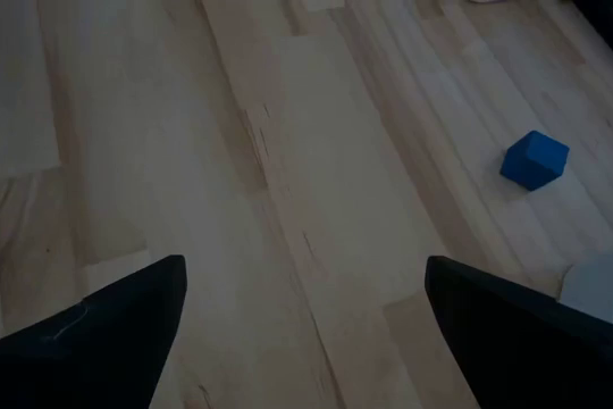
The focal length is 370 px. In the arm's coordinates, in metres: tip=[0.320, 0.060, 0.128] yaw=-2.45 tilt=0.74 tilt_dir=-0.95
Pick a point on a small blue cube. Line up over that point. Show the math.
Small blue cube: pixel (535, 160)
Going straight down, the gripper lands at: (277, 315)
Error right in the picture ≈ 0.191 m
Error up in the picture ≈ 0.111 m
Picture right, in the arm's axes = (cos(yaw), sin(yaw)) = (cos(-2.45), sin(-2.45)) = (-0.770, -0.638)
Picture up, in the arm's axes = (-sin(yaw), cos(yaw)) = (0.638, -0.770)
Move = error right × picture right + error up × picture up = 0.191 × (-0.770, -0.638) + 0.111 × (0.638, -0.770) = (-0.076, -0.207) m
Target = tip + move = (0.320, 0.060) + (-0.076, -0.207) = (0.244, -0.147) m
Distance to move = √((-0.076)² + (-0.207)²) = 0.221 m
Lined up already (within 0.02 m)? 0.221 ≥ 0.02, so no
